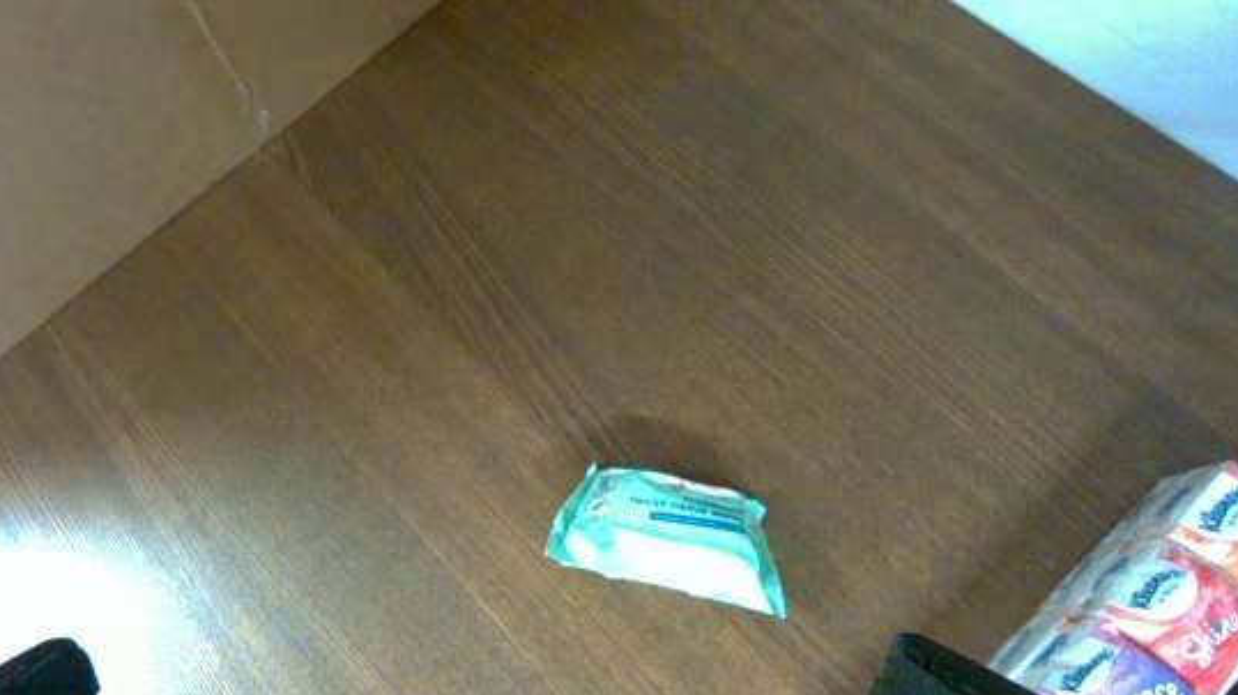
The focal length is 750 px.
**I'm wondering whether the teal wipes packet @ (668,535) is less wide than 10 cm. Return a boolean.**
True

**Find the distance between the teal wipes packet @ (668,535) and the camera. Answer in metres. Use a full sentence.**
The teal wipes packet @ (668,535) has a depth from the camera of 0.386 m.

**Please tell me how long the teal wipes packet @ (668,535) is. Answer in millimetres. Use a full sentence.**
The longest measurement of the teal wipes packet @ (668,535) is around 113 mm.

